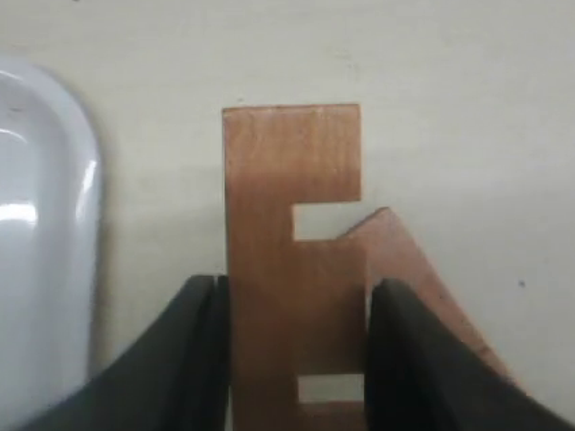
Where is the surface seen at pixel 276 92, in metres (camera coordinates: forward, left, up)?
(0.197, 0.003, 0.037)

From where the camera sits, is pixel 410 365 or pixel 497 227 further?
pixel 497 227

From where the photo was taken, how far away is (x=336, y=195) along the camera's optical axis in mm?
120

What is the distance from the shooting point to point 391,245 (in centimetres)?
19.1

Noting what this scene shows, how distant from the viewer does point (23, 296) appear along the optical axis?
0.20 meters

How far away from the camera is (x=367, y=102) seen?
197mm

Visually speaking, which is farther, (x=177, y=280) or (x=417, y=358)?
(x=177, y=280)

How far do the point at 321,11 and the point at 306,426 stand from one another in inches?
4.90

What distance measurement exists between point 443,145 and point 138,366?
5.31 inches

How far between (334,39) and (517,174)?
68 millimetres

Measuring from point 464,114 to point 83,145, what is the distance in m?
0.11

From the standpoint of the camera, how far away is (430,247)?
0.644ft

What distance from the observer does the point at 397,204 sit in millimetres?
196

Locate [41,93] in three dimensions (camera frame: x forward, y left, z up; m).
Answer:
(0.188, 0.069, 0.034)

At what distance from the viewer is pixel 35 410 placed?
195 mm

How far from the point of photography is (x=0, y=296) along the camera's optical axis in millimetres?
195

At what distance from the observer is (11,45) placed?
19.7 cm

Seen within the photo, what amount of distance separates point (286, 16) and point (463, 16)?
0.05 metres

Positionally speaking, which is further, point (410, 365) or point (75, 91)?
point (75, 91)

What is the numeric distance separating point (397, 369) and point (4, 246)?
0.461ft

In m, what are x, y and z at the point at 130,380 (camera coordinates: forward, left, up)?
(0.082, 0.019, -0.020)
